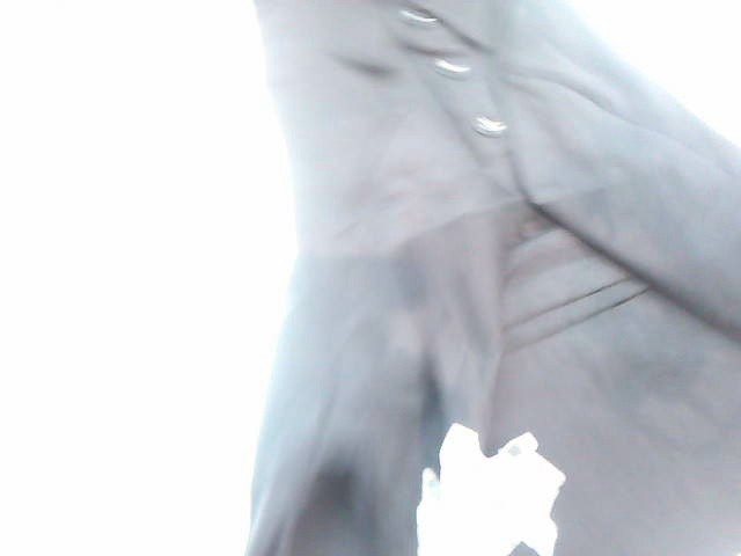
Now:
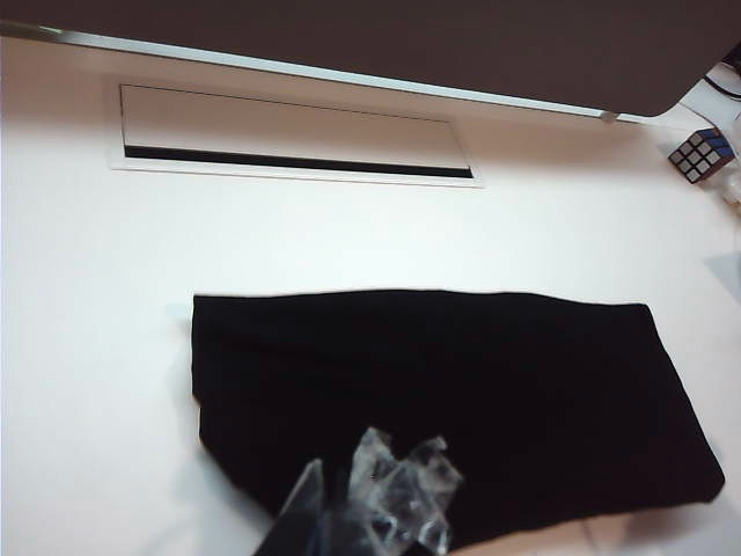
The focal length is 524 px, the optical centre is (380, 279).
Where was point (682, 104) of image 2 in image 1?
out of view
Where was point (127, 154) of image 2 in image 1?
out of view
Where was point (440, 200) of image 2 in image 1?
out of view
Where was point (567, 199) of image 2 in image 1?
out of view
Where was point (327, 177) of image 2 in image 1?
out of view
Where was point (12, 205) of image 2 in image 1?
out of view
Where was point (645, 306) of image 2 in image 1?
out of view
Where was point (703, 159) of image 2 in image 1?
out of view
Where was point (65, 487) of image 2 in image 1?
out of view
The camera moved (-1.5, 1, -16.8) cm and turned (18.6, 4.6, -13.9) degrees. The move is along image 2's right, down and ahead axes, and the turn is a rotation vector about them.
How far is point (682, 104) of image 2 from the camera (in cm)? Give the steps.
In image 1: out of view, so can't triangulate
Depth ~ 97.8 cm
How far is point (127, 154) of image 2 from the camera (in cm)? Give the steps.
In image 1: out of view, so can't triangulate
Depth ~ 45.8 cm
